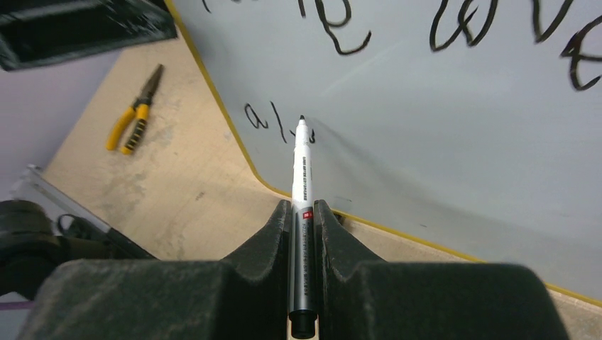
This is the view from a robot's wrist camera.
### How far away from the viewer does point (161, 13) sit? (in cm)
Somewhere near 16.9 centimeters.

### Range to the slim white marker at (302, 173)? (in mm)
The depth is 162 millimeters.

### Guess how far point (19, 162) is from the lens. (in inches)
Estimated at 20.6 inches.

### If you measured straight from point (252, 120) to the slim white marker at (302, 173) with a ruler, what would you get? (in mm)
107 millimeters

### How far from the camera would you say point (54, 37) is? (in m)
Its depth is about 0.159 meters.

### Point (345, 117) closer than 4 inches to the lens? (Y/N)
N

